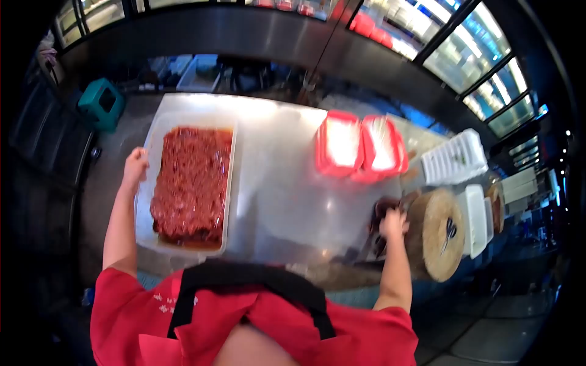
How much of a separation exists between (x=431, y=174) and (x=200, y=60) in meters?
2.181

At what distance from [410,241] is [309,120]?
609 mm

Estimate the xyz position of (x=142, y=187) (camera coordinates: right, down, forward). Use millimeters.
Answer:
(-389, 16, 367)

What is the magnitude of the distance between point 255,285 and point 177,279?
4.74 inches

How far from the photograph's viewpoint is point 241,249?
483mm

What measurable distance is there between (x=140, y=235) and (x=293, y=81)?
4.460 feet

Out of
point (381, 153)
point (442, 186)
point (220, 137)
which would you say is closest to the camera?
point (220, 137)

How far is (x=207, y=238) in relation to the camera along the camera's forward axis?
17.43 inches

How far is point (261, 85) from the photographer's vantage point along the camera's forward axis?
4.251 ft

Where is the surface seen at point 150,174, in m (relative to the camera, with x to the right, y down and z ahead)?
(-0.392, -0.019, 0.406)

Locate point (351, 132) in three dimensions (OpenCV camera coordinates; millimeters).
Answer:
(196, -160, 594)

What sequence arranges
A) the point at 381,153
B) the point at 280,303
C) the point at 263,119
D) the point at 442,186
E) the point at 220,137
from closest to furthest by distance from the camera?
the point at 280,303, the point at 220,137, the point at 381,153, the point at 263,119, the point at 442,186

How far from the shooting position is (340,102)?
1717 millimetres

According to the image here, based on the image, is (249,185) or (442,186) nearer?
(249,185)

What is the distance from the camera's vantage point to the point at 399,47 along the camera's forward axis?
3.569ft

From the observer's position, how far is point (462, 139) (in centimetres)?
55.4

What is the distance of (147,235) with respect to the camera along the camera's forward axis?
1.212 ft

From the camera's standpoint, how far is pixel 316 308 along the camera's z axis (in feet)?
0.695

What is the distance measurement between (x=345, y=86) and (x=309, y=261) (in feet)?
5.299

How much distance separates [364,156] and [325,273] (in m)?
1.109

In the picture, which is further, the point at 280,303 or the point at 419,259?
the point at 419,259

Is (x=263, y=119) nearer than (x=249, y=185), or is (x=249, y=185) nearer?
(x=249, y=185)

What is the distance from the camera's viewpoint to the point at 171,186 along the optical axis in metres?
0.445
